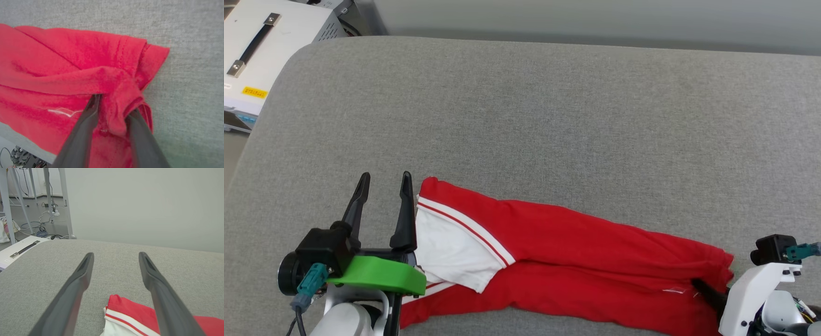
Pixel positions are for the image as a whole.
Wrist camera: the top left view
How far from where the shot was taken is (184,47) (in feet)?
0.252

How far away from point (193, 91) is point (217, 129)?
30mm

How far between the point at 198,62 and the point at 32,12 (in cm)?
16.3

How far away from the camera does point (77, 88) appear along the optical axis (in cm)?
9.8

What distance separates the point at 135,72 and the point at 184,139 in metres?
0.062

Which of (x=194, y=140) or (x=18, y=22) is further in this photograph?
(x=18, y=22)

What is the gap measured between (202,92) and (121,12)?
81 millimetres

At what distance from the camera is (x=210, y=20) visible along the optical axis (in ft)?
0.230

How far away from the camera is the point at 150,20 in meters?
0.081

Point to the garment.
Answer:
(50, 58)

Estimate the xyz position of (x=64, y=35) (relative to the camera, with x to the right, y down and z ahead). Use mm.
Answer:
(-42, -44, 101)

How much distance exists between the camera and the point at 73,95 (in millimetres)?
104

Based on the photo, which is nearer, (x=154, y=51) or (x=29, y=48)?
(x=154, y=51)

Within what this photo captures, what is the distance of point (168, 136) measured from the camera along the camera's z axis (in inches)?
3.53

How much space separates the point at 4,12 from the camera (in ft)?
0.453

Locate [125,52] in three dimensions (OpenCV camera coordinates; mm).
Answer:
(10, -22, 82)

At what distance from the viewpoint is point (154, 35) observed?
0.268 ft
